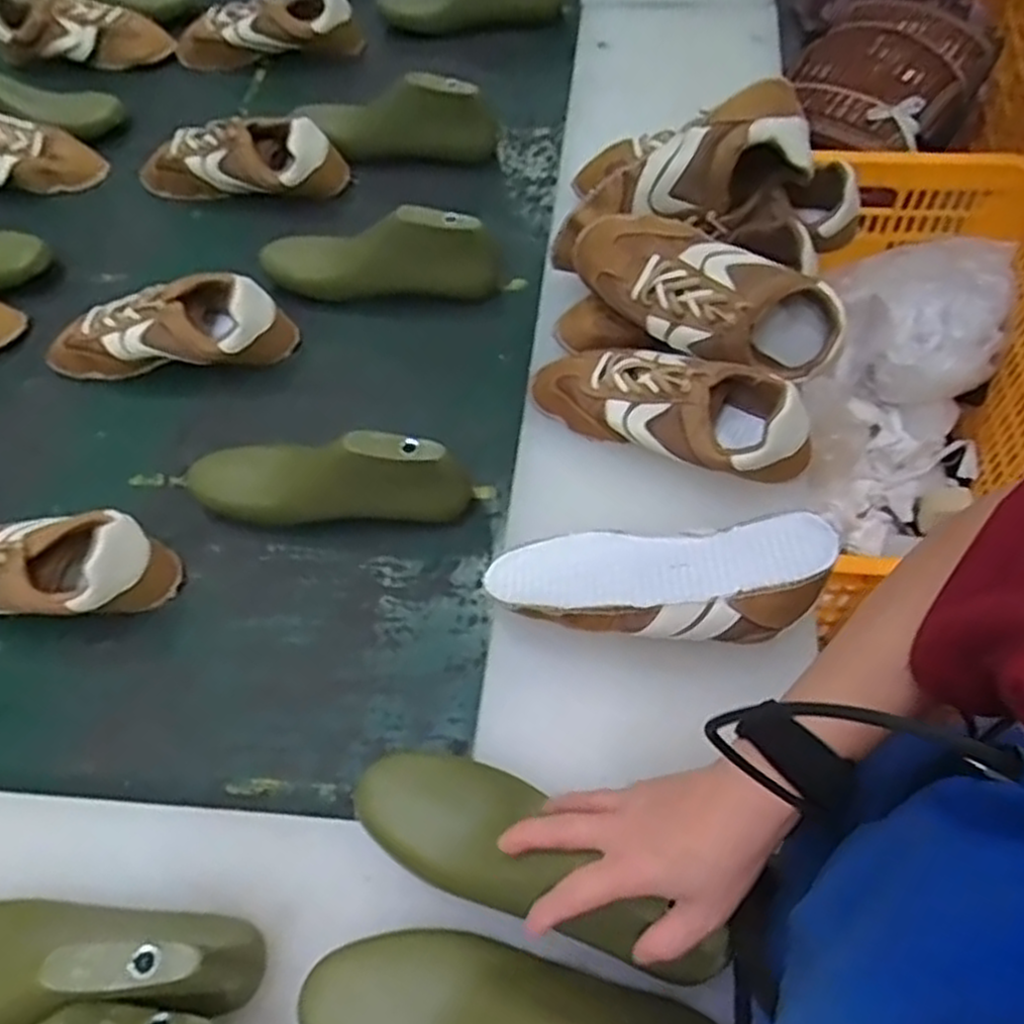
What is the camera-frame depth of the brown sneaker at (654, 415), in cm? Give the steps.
Edges: (530, 382), (811, 448)
Physical size across the line of sight ≈ 24.2 cm
Apparent size = √((811 − 530)² + (448 − 382)²) = 289 px
Focal length ≈ 790 px
Depth = focal length × physical size ÷ apparent size = 790 × 24.2 ÷ 289 = 66.2 cm
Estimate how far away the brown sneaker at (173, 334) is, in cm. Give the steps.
Edges: (46, 352), (298, 328)
Physical size across the line of sight ≈ 24.9 cm
Apparent size = √((298 − 46)² + (352 − 328)²) = 253 px
Depth = focal length × physical size ÷ apparent size = 790 × 24.9 ÷ 253 = 77.8 cm
